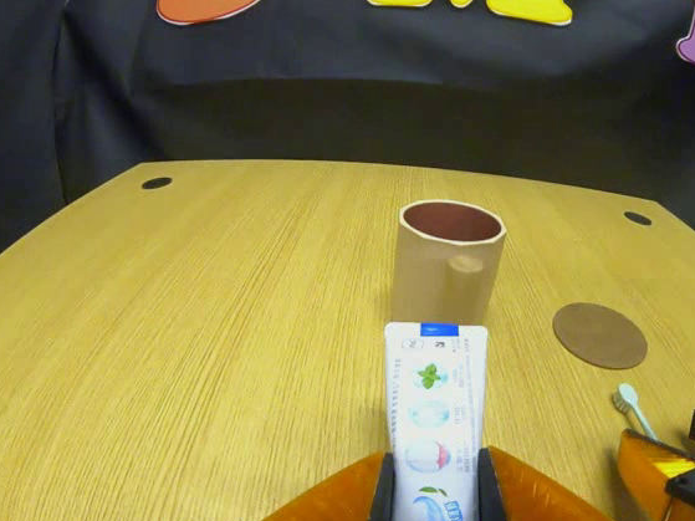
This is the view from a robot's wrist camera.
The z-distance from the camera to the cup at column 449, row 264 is 0.235 metres.
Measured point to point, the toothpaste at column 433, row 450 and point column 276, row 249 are 0.321 metres apart.
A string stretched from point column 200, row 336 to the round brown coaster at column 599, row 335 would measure 0.330 metres.
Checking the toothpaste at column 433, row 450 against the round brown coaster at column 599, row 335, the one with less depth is the toothpaste.
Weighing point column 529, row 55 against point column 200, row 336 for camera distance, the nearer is point column 200, row 336.
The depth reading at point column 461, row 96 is 0.592 metres.
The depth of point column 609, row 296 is 0.333 metres.
